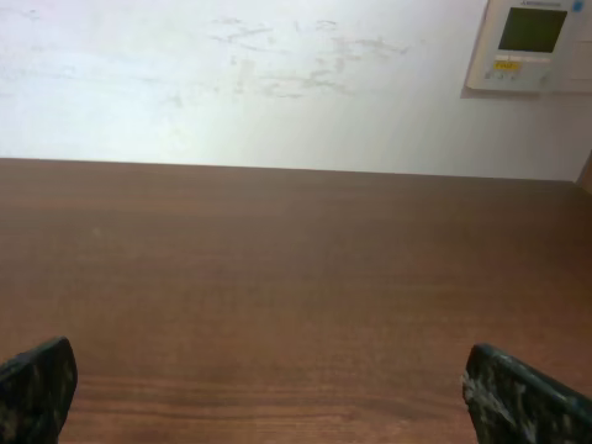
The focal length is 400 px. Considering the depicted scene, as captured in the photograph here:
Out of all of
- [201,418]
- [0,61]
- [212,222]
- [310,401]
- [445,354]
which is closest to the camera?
[201,418]

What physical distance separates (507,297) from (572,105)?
390 millimetres

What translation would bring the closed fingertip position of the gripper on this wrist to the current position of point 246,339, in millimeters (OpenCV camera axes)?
(-35, 61, 228)

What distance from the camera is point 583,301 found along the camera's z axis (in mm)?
411

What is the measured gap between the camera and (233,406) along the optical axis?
271 mm

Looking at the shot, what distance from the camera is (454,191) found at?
616 millimetres

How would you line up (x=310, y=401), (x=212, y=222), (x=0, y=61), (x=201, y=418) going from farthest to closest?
(x=0, y=61), (x=212, y=222), (x=310, y=401), (x=201, y=418)

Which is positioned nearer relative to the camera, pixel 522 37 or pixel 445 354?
pixel 445 354

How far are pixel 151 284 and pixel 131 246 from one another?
7.1 cm

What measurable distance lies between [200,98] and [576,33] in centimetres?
52.1

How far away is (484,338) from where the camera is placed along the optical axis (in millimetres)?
352

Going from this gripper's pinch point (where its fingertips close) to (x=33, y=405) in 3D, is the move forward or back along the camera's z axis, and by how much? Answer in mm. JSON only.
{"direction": "back", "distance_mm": 19}

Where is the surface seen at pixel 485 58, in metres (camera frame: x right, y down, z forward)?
(0.261, -0.226, 0.564)

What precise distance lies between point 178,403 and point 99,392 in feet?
0.18

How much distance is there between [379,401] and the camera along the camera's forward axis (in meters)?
0.29

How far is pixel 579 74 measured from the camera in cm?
59.2

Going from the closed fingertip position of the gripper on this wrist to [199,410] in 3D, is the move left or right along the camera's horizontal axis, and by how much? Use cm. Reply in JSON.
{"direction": "left", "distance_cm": 5.9}

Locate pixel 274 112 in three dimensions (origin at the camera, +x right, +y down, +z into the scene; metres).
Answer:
(-0.032, -0.159, 0.582)

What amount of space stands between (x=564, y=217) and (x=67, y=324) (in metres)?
0.62

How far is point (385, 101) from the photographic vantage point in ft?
1.94

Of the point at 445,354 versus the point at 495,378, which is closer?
the point at 495,378

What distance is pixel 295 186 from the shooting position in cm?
57.8

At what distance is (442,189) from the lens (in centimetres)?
61.6

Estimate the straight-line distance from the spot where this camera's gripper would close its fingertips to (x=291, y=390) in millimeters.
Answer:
210

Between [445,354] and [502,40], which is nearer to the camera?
[445,354]

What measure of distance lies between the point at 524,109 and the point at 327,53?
31.4 centimetres

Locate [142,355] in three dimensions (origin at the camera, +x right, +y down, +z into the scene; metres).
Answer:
(-0.117, 0.102, 0.298)
